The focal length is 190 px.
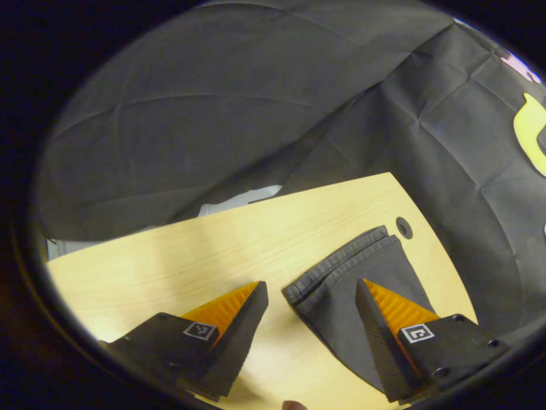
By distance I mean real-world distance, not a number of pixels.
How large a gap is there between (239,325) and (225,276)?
70 mm

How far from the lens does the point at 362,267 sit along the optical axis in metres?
0.187

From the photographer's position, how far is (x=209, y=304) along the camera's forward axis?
98mm

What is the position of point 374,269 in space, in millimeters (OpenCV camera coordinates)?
(120, 91, 191)

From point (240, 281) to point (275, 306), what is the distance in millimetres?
40

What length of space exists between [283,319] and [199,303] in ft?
0.250

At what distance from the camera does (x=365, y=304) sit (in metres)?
0.096

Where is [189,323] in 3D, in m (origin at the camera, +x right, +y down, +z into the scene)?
(-0.044, 0.062, 0.066)

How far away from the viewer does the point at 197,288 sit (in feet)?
0.436

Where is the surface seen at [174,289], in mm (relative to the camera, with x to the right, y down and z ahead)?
(-87, 77, 125)

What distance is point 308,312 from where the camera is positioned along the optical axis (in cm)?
14.6

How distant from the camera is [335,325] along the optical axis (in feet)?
0.463

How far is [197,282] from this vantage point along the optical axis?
0.445 feet

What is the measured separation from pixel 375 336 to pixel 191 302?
0.445 ft

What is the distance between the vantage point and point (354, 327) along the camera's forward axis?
0.141 meters

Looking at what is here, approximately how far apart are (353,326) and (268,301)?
98 mm

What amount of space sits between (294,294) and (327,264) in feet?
0.168

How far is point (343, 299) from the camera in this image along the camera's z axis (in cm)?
15.7
